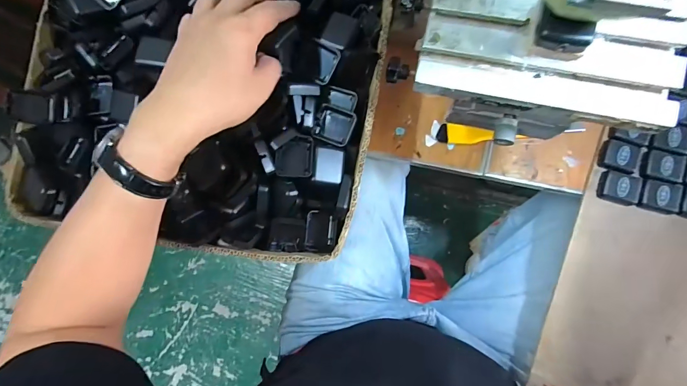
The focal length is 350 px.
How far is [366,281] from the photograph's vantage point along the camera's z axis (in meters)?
0.539

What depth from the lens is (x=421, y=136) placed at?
51.0 centimetres

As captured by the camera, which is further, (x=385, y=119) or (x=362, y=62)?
(x=385, y=119)

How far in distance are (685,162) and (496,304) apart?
30.2 centimetres

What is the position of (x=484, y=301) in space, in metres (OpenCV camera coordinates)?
(0.226, 0.175, 0.580)

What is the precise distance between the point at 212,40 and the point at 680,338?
623 mm

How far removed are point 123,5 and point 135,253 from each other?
0.273 m

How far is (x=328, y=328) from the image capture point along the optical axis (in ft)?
1.724

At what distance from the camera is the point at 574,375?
1.506 ft

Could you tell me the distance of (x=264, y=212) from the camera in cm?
39.0

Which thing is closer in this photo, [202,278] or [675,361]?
[675,361]

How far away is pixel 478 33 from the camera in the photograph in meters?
0.290

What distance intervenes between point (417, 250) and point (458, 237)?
137 mm

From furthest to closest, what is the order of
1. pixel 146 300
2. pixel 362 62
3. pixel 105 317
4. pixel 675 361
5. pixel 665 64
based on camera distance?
1. pixel 146 300
2. pixel 675 361
3. pixel 362 62
4. pixel 105 317
5. pixel 665 64

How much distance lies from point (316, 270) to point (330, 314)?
66mm

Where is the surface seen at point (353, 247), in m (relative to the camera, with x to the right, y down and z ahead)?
(0.014, 0.082, 0.532)

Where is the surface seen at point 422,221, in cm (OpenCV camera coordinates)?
(25.3, 9.3, 115.1)

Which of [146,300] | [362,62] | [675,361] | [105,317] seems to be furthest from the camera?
[146,300]

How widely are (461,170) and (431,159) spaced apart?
0.145 ft

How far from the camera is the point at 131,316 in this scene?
3.857 ft

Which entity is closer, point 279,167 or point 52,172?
point 279,167

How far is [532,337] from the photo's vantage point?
509mm

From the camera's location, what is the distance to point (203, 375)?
3.769 ft
